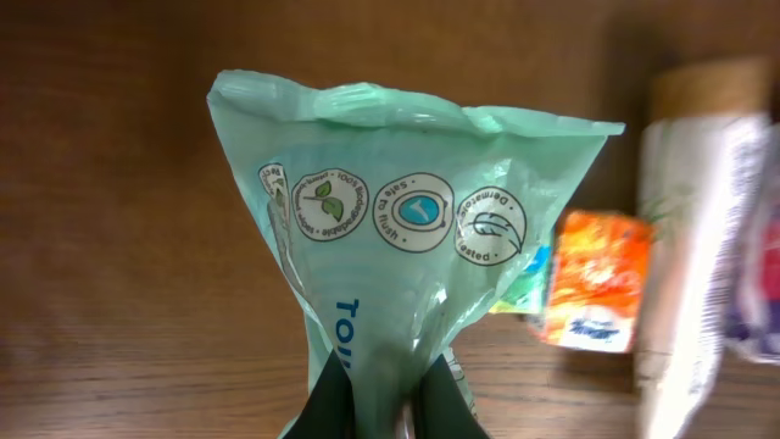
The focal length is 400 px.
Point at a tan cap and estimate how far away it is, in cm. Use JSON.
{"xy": [719, 87], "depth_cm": 18.9}
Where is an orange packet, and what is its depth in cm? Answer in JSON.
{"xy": [602, 249], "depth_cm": 21.3}
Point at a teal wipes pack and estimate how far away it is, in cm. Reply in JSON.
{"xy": [407, 189], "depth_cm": 8.3}
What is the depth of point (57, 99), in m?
0.20
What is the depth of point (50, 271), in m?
0.21
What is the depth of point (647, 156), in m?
0.21
